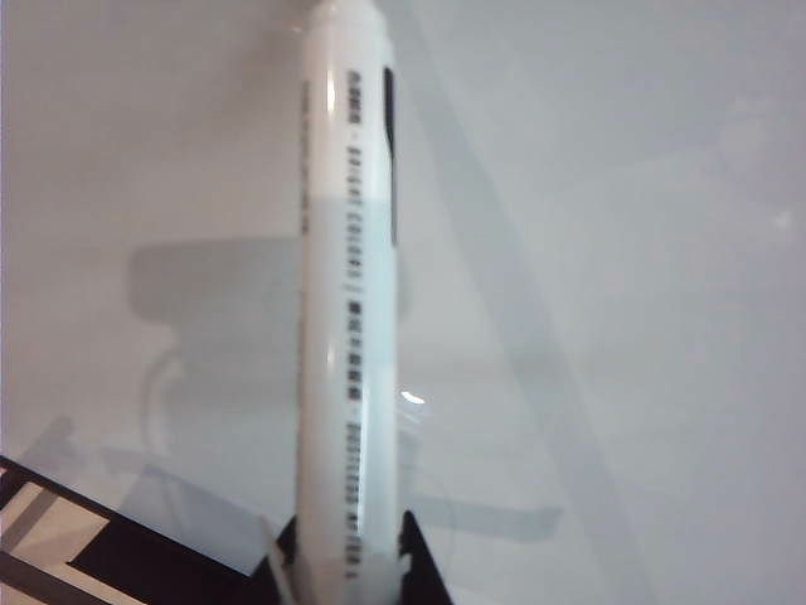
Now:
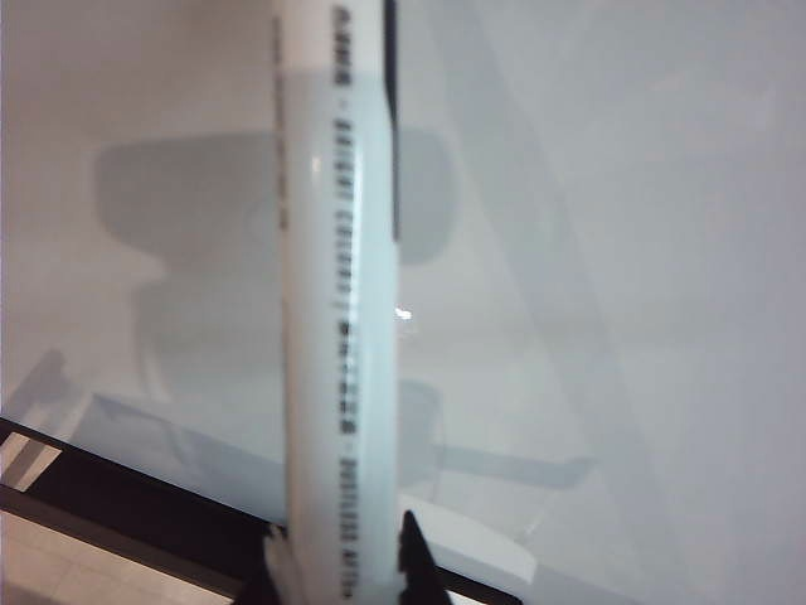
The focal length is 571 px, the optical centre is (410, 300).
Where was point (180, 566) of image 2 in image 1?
out of view
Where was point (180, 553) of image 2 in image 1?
out of view
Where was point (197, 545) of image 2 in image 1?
out of view
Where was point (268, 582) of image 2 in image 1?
on the gripper
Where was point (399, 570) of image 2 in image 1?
on the gripper
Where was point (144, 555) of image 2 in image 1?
out of view
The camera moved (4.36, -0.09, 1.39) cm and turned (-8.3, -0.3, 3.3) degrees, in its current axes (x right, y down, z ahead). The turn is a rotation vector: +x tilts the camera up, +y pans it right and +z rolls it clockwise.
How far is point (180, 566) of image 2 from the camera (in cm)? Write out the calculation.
In image 1: out of view, so can't triangulate
Depth ≈ 34.6 cm
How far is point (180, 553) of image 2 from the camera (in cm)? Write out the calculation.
In image 1: out of view, so can't triangulate
Depth ≈ 35.2 cm
